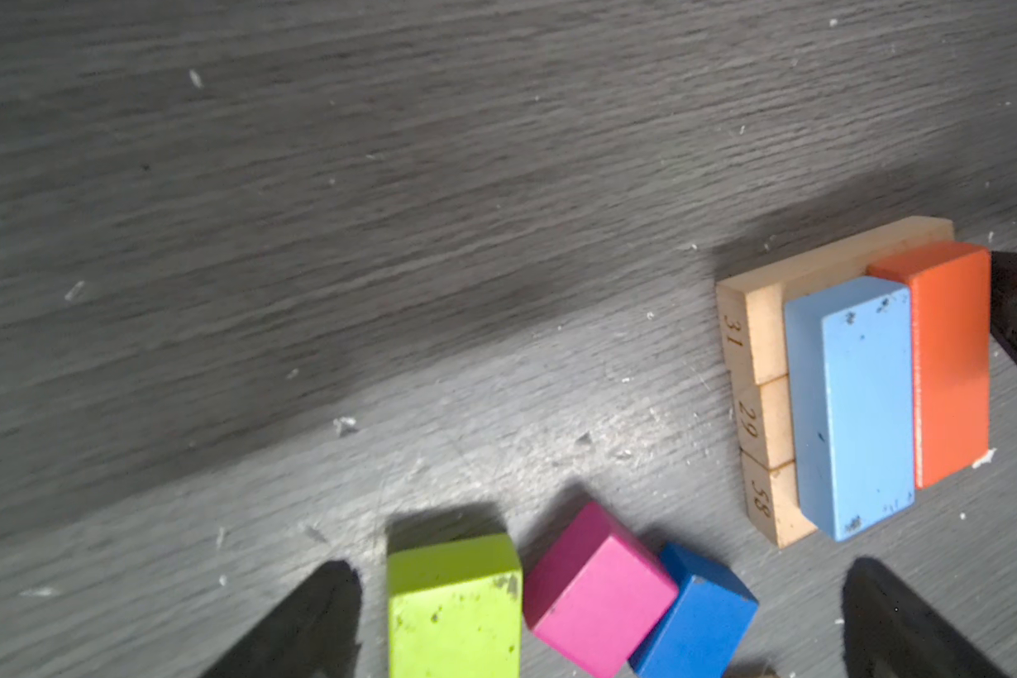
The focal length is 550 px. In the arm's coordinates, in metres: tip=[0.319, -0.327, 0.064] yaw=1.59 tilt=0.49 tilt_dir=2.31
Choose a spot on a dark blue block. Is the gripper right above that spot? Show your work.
Dark blue block: pixel (682, 656)
Spot straight below the gripper: (512, 466)
Gap right in the picture: about 0.043 m
Gap up in the picture: about -0.055 m
Picture right, in the arm's axes = (cos(yaw), sin(yaw)) = (cos(1.59), sin(1.59)) = (-0.019, 1.000)
Picture up, in the arm's axes = (-sin(yaw), cos(yaw)) = (-1.000, -0.019)
Move = gap right * picture right + gap up * picture up = 0.043 * (-0.019, 1.000) + (-0.055) * (-1.000, -0.019) = (0.054, 0.044) m
Target = tip + move = (0.319, -0.327) + (0.054, 0.044) = (0.373, -0.283) m
Length of the move = sqrt(0.054^2 + 0.044^2) = 0.070 m
Lined up (within 0.02 m)? 0.070 >= 0.02, so no
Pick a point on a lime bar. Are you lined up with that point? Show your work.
Lime bar: pixel (451, 584)
Spot straight below the gripper: (512, 466)
Gap right in the picture: about -0.018 m
Gap up in the picture: about -0.017 m
Picture right, in the arm's axes = (cos(yaw), sin(yaw)) = (cos(1.59), sin(1.59)) = (-0.019, 1.000)
Picture up, in the arm's axes = (-sin(yaw), cos(yaw)) = (-1.000, -0.019)
Move = gap right * picture right + gap up * picture up = -0.018 * (-0.019, 1.000) + (-0.017) * (-1.000, -0.019) = (0.017, -0.018) m
Target = tip + move = (0.319, -0.327) + (0.017, -0.018) = (0.336, -0.345) m
Length of the move = sqrt(0.017^2 + (-0.018)^2) = 0.025 m
Lined up (within 0.02 m)? 0.025 >= 0.02, so no
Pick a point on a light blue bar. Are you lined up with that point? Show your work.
Light blue bar: pixel (847, 326)
Spot straight below the gripper: (512, 466)
Gap right in the picture: about 0.077 m
Gap up in the picture: about 0.034 m
Picture right, in the arm's axes = (cos(yaw), sin(yaw)) = (cos(1.59), sin(1.59)) = (-0.019, 1.000)
Picture up, in the arm's axes = (-sin(yaw), cos(yaw)) = (-1.000, -0.019)
Move = gap right * picture right + gap up * picture up = 0.077 * (-0.019, 1.000) + 0.034 * (-1.000, -0.019) = (-0.035, 0.076) m
Target = tip + move = (0.319, -0.327) + (-0.035, 0.076) = (0.284, -0.251) m
Length of the move = sqrt((-0.035)^2 + 0.076^2) = 0.084 m
Lined up (within 0.02 m)? 0.084 >= 0.02, so no
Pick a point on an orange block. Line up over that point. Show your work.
Orange block: pixel (947, 270)
Spot straight below the gripper: (512, 466)
Gap right in the picture: about 0.107 m
Gap up in the picture: about 0.045 m
Picture right, in the arm's axes = (cos(yaw), sin(yaw)) = (cos(1.59), sin(1.59)) = (-0.019, 1.000)
Picture up, in the arm's axes = (-sin(yaw), cos(yaw)) = (-1.000, -0.019)
Move = gap right * picture right + gap up * picture up = 0.107 * (-0.019, 1.000) + 0.045 * (-1.000, -0.019) = (-0.047, 0.106) m
Target = tip + move = (0.319, -0.327) + (-0.047, 0.106) = (0.272, -0.221) m
Length of the move = sqrt((-0.047)^2 + 0.106^2) = 0.116 m
Already lined up (within 0.02 m)? 0.116 >= 0.02, so no
